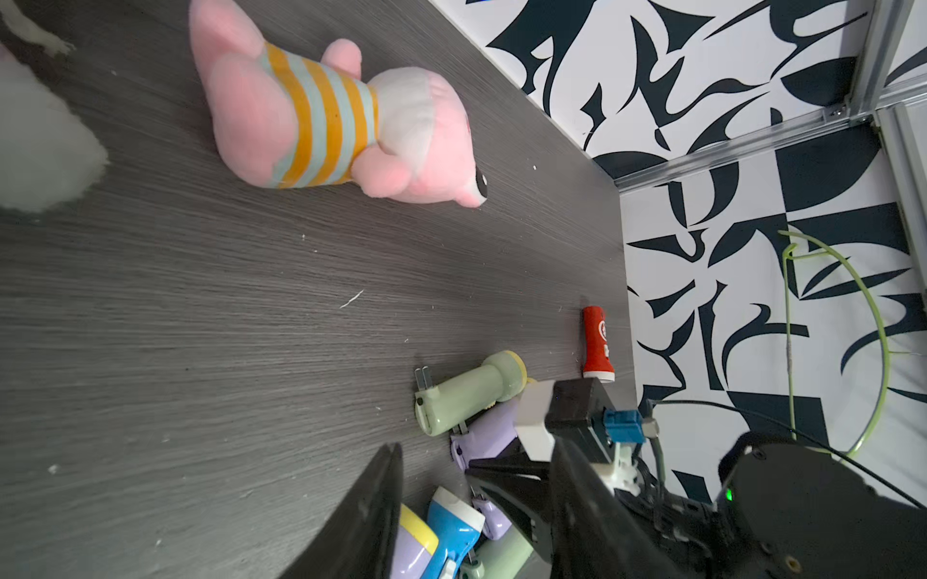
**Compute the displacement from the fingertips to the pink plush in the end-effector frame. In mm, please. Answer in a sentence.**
Expressed in the hand's own frame, the displacement to the pink plush is 84 millimeters left, 80 millimeters up and 143 millimeters forward.

